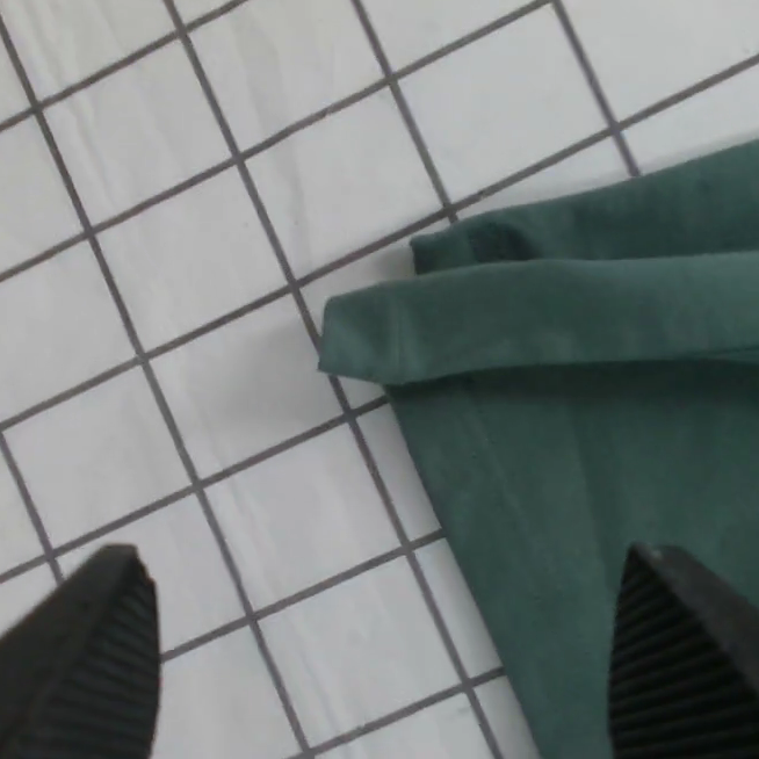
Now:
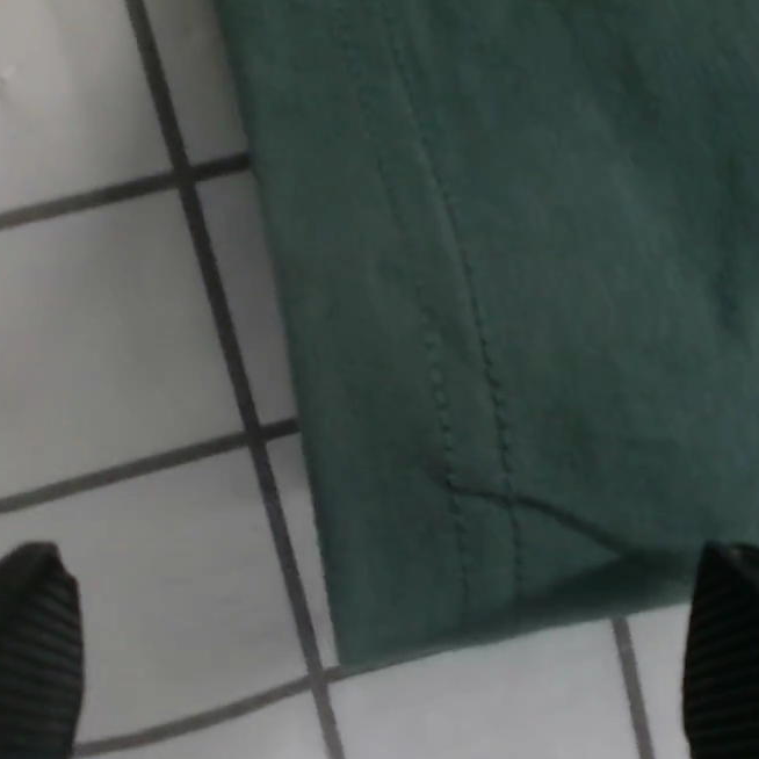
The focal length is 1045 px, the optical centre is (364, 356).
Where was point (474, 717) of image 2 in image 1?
out of view
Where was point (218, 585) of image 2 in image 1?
out of view
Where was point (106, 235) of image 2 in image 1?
out of view
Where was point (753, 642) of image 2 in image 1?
on the gripper
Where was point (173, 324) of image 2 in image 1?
out of view
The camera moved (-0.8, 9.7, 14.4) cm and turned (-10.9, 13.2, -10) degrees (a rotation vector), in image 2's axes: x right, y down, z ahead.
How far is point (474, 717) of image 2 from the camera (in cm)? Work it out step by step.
In image 1: out of view, so can't triangulate
Depth by eye ≈ 16.3 cm
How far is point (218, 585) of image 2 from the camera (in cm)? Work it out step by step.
In image 1: out of view, so can't triangulate
Depth by eye ≈ 15.7 cm
